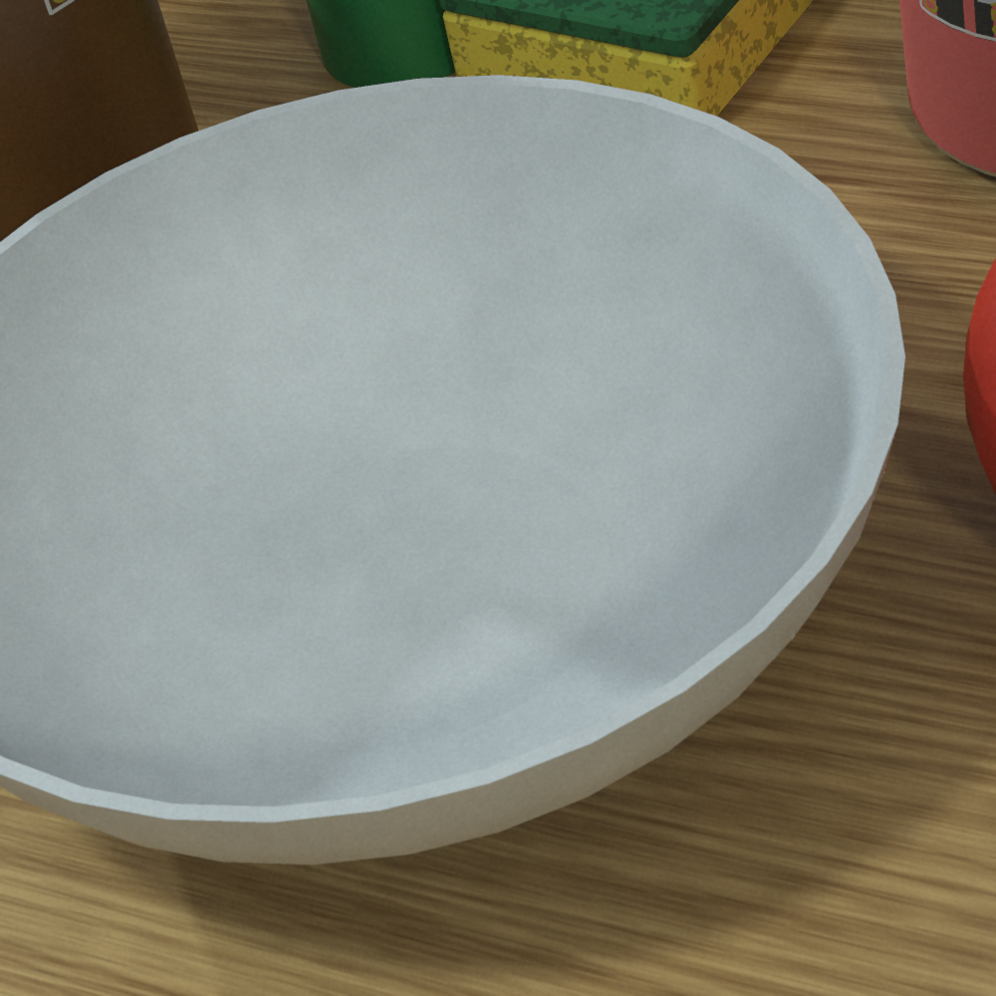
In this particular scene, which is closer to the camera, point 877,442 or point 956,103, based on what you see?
point 877,442

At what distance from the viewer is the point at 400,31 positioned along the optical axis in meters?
0.612

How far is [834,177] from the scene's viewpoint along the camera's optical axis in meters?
0.570

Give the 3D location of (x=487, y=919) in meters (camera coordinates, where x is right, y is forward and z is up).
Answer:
(-0.002, 0.443, -0.070)

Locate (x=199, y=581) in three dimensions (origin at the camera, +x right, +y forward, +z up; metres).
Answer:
(-0.057, 0.508, -0.016)

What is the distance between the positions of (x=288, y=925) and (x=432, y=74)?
24.3 cm

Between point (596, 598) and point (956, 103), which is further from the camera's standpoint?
point (956, 103)

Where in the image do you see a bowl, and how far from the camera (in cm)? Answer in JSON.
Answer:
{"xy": [419, 460], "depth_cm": 52.2}

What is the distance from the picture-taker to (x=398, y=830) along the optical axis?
402 millimetres

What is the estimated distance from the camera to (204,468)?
1.727 ft

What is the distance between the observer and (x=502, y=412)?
52.6 cm

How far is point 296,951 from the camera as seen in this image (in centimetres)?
44.5

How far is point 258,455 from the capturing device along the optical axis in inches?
20.85

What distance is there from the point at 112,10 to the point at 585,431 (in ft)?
0.434

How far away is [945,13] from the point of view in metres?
0.535

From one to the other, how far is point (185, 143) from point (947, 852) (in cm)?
20.9

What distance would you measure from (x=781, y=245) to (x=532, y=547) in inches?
2.86

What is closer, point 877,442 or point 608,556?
point 877,442
